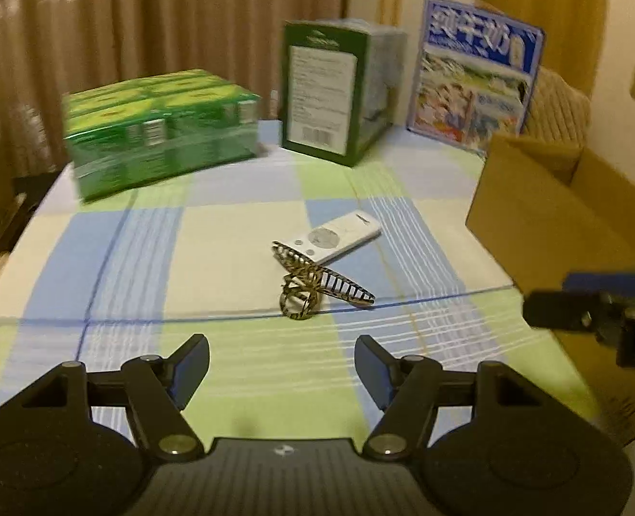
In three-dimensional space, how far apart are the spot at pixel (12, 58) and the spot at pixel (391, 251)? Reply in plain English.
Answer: roughly 159.2 centimetres
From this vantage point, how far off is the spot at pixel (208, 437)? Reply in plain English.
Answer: Depth: 21.0 centimetres.
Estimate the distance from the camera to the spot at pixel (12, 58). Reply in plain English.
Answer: Depth: 87.3 centimetres.
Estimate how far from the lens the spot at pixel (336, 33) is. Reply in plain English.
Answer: Estimated at 40.5 centimetres.
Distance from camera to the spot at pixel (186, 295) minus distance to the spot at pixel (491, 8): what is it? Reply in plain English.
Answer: Depth difference is -24.8 centimetres.
